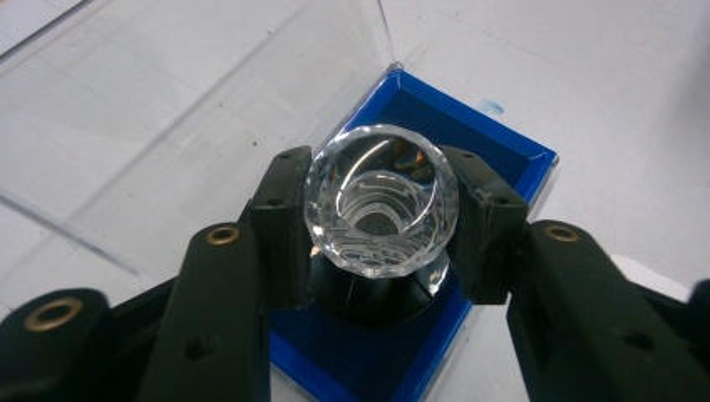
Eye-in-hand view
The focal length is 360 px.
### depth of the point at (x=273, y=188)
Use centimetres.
8.5 centimetres

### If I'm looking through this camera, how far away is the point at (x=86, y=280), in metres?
0.148 metres

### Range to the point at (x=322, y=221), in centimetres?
8.9 centimetres

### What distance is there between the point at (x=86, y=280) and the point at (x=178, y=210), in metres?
0.045 metres

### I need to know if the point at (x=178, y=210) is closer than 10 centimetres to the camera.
No

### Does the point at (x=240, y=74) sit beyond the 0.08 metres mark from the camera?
Yes

